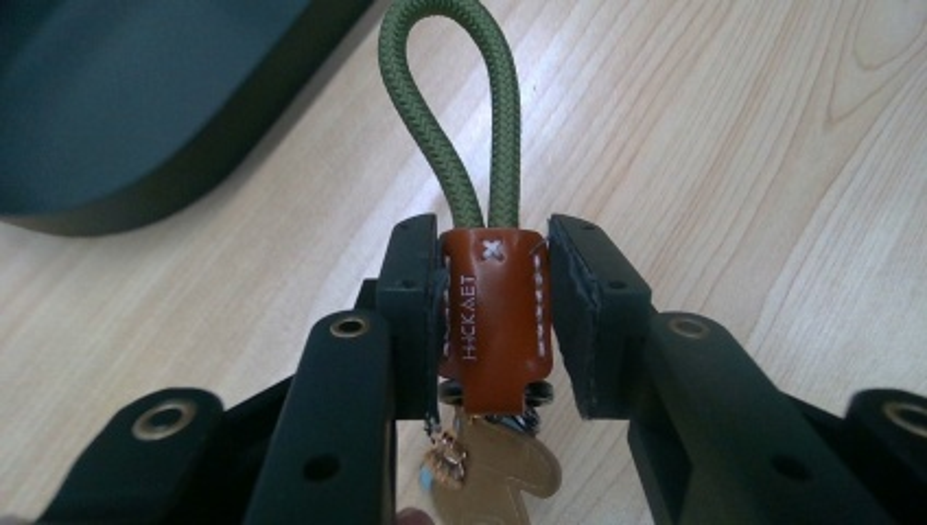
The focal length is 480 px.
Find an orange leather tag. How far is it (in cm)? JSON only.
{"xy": [497, 357], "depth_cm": 9.0}
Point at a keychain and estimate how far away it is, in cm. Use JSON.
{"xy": [484, 252], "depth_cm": 9.1}
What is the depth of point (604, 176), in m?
0.19
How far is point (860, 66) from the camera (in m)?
0.19
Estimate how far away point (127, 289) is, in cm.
18.3
